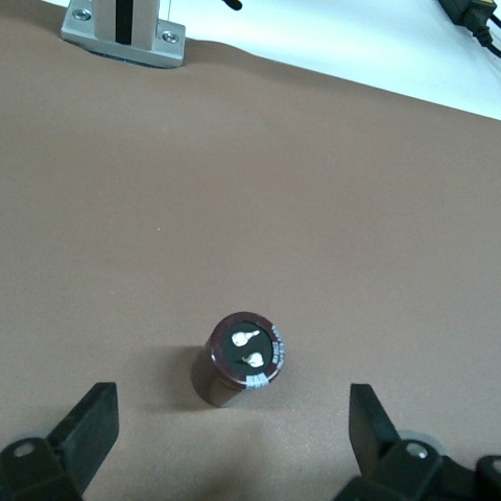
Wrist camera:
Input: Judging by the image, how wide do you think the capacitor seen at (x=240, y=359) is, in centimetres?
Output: 2.8cm
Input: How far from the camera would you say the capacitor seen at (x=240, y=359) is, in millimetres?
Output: 152mm
